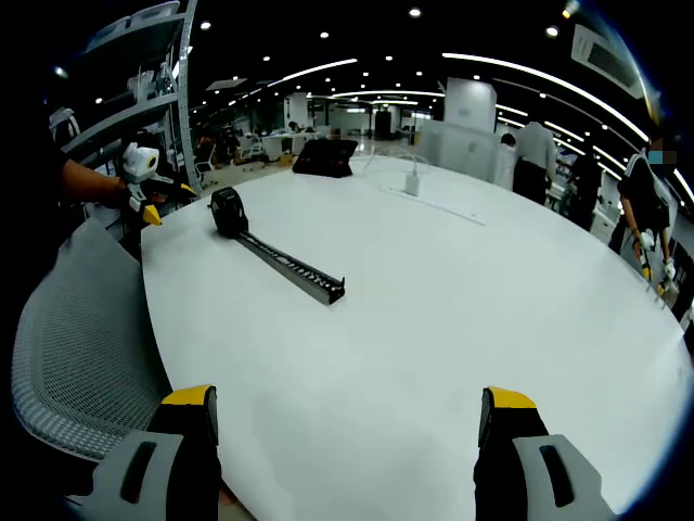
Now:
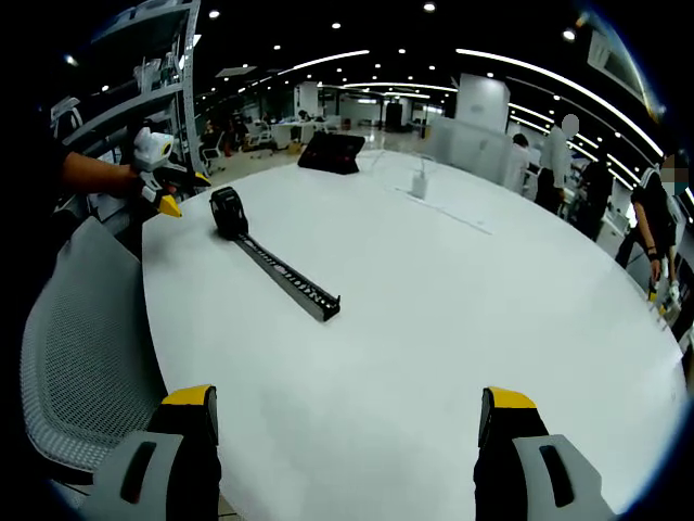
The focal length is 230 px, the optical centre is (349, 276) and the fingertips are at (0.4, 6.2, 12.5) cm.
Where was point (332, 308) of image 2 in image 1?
[337, 291]
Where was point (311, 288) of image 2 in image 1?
[315, 274]
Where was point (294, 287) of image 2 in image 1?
[298, 274]
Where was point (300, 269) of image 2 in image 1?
[303, 260]
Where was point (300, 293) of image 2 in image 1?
[305, 280]
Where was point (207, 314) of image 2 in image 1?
[210, 306]
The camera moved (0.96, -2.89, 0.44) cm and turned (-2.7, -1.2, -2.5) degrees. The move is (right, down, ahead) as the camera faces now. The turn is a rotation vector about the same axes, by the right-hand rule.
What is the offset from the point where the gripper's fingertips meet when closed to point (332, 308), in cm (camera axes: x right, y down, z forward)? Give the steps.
Same point in image 1: (337, 291)
Lens distortion: small
Corrected for the turn = (337, 291) rotated by (2.7, 1.2, 2.5) degrees = (341, 280)
Shift in y = 280 - 308 = -28 px
Pixels from centre = 280 - 276 = 4 px
Depth = (focal length × move down - pixels from centre × move ahead) / shift = (230 × (-2.89) - 4 × 0.44) / (-28) = (-664.7 - 1.76) / (-28) = -666.46 / (-28) = 23.8 cm
Right of the camera = (x - centre x) × depth / focal length = (332 - 349) × 23.8 / 230 = -1.8 cm
Down from the camera = (y - centre y) × depth / focal length = (308 - 276) × 23.8 / 230 = 3.3 cm
From the fingertips = (right, down, depth) - fingertips = (-1.8, 3.3, 23.8) - (0.4, 6.2, 12.5) = (-2.2, -2.9, 11.3) cm
Between the fingers? no
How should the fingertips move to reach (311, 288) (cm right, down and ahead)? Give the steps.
Same point in image 1: (315, 274)
Lens distortion: small
Corrected for the turn = (315, 274) rotated by (2.7, 1.2, 2.5) degrees = (320, 262)
Shift in y = 262 - 288 = -26 px
Pixels from centre = 262 - 276 = -14 px
Depth = (focal length × move down - pixels from centre × move ahead) / shift = (230 × (-2.89) - (-14) × 0.44) / (-26) = (-664.7 - (-6.16)) / (-26) = -658.54 / (-26) = 25.3 cm
Right of the camera = (x - centre x) × depth / focal length = (311 - 349) × 25.3 / 230 = -4.2 cm
Down from the camera = (y - centre y) × depth / focal length = (288 - 276) × 25.3 / 230 = 1.3 cm
From the fingertips = (right, down, depth) - fingertips = (-4.2, 1.3, 25.3) - (0.4, 6.2, 12.5) = (-4.6, -4.9, 12.8) cm
Between the fingers? no
